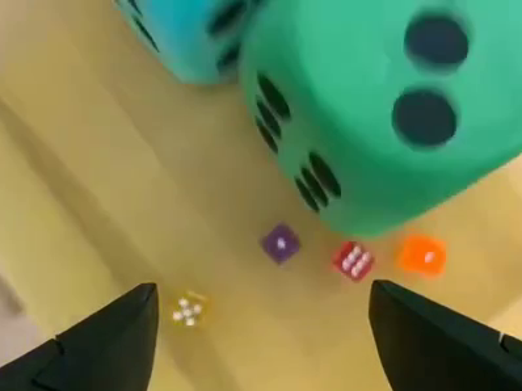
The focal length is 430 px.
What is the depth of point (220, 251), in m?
0.193
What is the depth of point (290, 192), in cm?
19.3
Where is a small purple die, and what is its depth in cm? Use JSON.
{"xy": [281, 243], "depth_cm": 18.7}
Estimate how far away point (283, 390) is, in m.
0.189
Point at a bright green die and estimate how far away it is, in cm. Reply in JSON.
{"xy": [407, 91], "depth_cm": 10.8}
